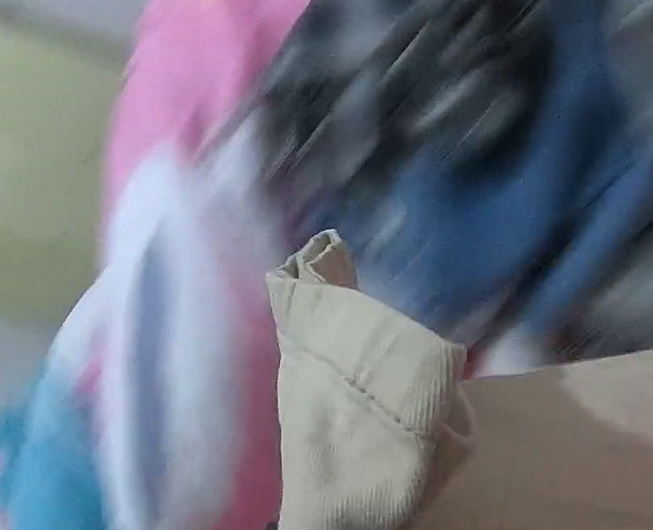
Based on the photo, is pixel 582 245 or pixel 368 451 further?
pixel 582 245

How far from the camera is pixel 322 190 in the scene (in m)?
0.335

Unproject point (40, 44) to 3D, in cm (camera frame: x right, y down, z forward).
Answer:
(-106.6, -89.5, 203.6)

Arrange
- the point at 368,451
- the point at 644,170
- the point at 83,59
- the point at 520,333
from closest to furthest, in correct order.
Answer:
1. the point at 368,451
2. the point at 644,170
3. the point at 520,333
4. the point at 83,59

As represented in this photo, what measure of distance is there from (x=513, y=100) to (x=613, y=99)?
1.78 inches

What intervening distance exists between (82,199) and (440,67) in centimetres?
220.3

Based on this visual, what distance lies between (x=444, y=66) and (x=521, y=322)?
0.125 meters

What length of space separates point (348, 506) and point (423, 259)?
0.212 metres

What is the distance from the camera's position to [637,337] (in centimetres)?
25.7

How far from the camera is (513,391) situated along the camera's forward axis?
197mm

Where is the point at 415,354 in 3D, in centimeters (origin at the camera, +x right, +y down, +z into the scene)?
(1.4, 1.3, 9.0)

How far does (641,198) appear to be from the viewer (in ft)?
0.746

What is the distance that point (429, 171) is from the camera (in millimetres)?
284

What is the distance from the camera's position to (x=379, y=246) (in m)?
0.308

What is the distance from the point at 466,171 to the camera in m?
0.273

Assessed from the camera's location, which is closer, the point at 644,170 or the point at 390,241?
the point at 644,170

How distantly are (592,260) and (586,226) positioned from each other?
0.049 ft

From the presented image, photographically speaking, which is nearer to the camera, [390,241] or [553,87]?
[553,87]

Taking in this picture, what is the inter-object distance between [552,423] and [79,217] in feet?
7.605

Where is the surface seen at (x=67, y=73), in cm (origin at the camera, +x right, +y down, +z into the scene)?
(-95.5, -76.7, 207.4)

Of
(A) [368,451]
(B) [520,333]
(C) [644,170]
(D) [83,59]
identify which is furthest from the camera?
(D) [83,59]

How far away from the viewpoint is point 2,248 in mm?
2237

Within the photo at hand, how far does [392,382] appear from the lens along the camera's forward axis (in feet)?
0.300
